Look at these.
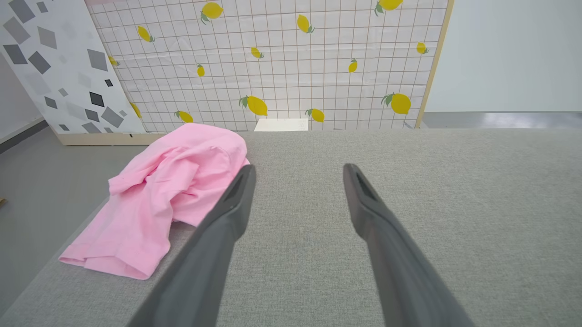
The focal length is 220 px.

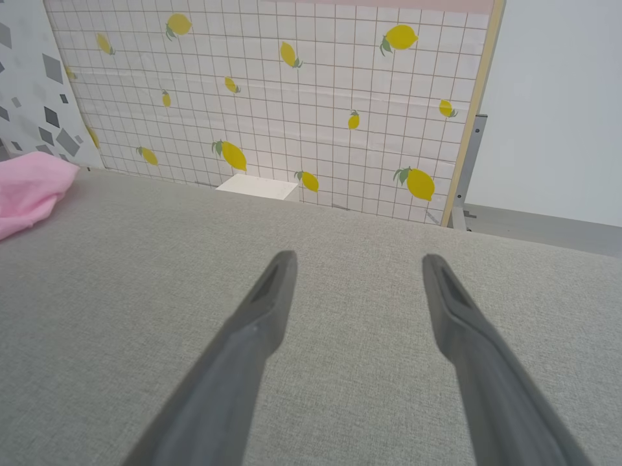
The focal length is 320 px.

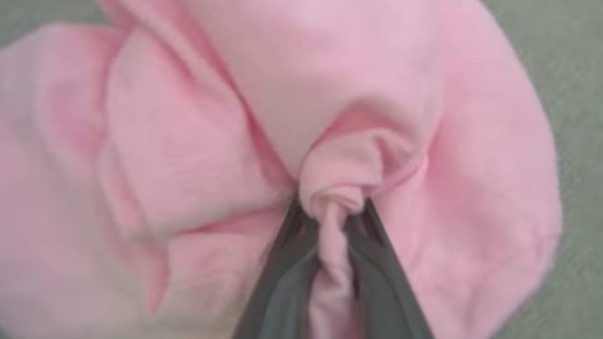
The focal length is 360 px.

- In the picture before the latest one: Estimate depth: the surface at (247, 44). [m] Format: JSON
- {"value_m": 0.836}
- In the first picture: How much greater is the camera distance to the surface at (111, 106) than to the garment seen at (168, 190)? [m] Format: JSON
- {"value_m": 0.757}
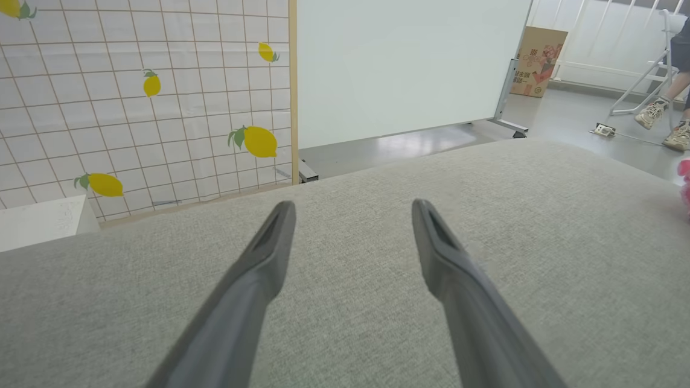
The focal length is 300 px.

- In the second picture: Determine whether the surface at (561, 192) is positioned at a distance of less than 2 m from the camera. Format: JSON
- {"value": true}
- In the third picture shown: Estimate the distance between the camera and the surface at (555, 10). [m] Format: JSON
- {"value_m": 0.179}
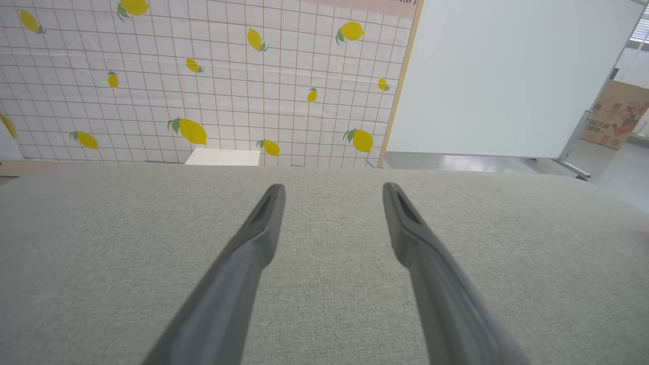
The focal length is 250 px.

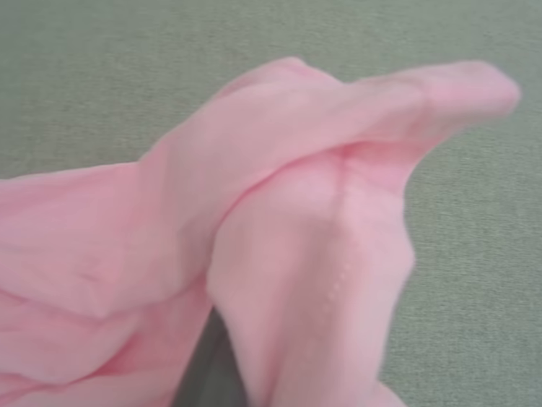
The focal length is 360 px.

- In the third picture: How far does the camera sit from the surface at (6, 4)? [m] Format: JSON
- {"value_m": 0.172}
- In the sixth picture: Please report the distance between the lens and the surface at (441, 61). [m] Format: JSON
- {"value_m": 0.265}
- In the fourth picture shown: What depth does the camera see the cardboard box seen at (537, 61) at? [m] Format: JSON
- {"value_m": 2.170}
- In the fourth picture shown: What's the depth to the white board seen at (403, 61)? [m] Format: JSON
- {"value_m": 1.017}
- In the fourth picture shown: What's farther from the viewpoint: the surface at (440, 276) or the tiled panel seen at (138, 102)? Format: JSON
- {"value": "tiled panel seen at (138, 102)"}
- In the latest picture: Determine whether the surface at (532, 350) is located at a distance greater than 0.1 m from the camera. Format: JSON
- {"value": true}
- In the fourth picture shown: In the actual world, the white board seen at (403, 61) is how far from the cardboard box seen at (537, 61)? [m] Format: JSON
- {"value_m": 1.778}
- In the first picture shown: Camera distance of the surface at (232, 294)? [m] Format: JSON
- {"value_m": 0.201}
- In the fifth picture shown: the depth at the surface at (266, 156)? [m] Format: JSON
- {"value_m": 0.896}
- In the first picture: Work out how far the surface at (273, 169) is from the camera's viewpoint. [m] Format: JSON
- {"value_m": 0.340}
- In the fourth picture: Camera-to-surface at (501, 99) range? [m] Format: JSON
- {"value_m": 1.372}
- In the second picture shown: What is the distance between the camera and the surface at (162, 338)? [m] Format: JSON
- {"value_m": 0.270}
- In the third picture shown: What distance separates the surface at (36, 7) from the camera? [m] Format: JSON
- {"value_m": 0.171}
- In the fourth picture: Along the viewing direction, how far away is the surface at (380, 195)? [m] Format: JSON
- {"value_m": 0.265}
